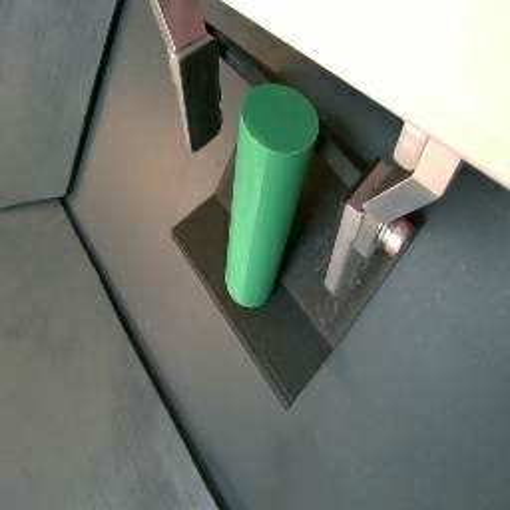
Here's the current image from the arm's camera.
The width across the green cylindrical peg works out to 29 millimeters.
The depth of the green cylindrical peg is 122 millimeters.
